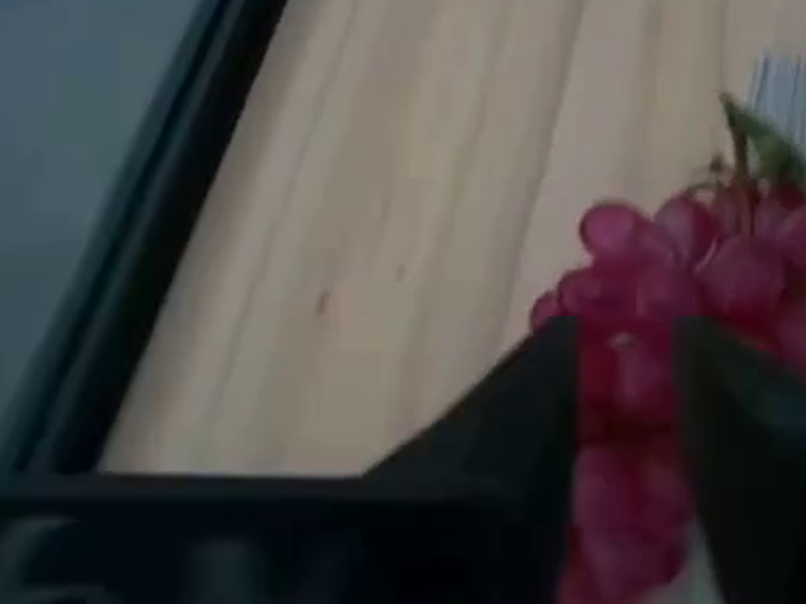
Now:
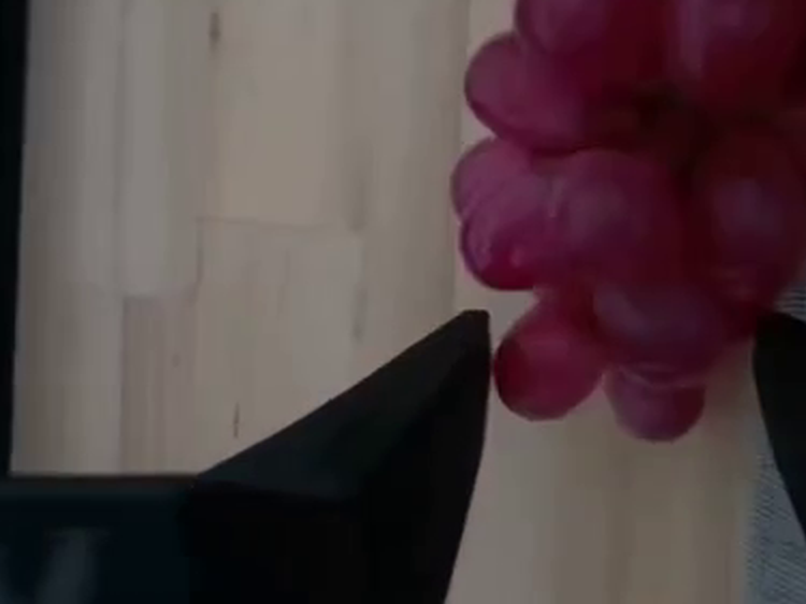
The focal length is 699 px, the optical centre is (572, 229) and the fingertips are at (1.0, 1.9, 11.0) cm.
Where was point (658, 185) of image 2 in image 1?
[618, 465]
